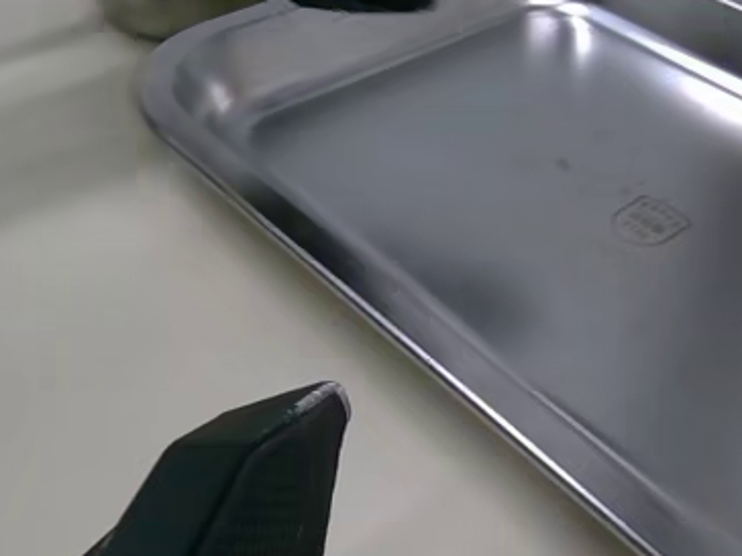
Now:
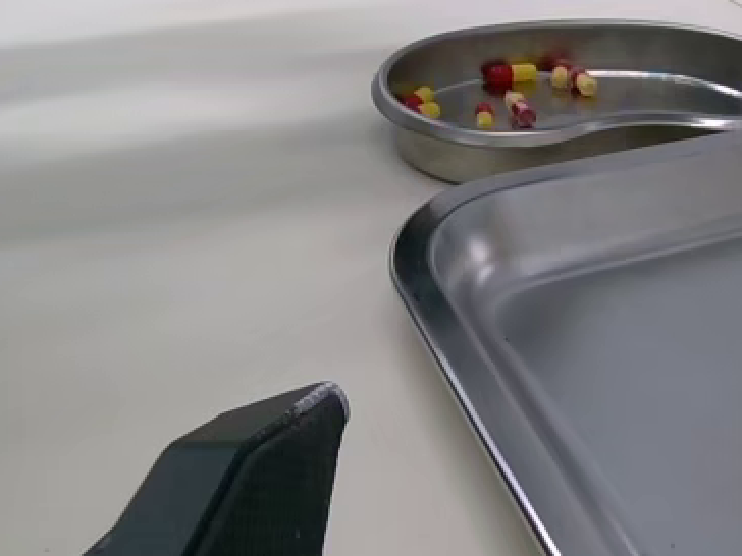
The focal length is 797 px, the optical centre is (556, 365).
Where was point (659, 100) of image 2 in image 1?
out of view
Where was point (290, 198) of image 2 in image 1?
[12, 79]
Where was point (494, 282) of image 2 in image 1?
[235, 110]
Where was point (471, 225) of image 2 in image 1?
[205, 65]
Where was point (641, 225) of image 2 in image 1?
[356, 47]
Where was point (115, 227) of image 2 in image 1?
out of view
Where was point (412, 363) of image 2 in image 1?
[183, 193]
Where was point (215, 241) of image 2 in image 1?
out of view
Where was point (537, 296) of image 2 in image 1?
[279, 121]
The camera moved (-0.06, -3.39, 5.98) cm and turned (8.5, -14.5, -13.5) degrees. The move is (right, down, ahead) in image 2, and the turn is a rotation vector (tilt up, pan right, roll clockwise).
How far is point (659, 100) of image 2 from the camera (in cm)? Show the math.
Match in image 1: out of view, so can't triangulate
Depth by eye: about 35.8 cm
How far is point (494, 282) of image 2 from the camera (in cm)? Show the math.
Match in image 1: (235, 110)
Lens distortion: small
Without the rotation = (235, 110) rotated by (-8.5, 14.5, 13.5) degrees = (506, 207)
Shift in y = 207 - 282 = -75 px
Pixels from centre = 207 - 365 = -158 px
Depth = (focal length * move down - pixels from centre * move ahead) / shift = (797 * (-3.39) - (-158) * 5.98) / (-75) = (-2701.83 - (-944.84)) / (-75) = -1756.99 / (-75) = 23.4 cm
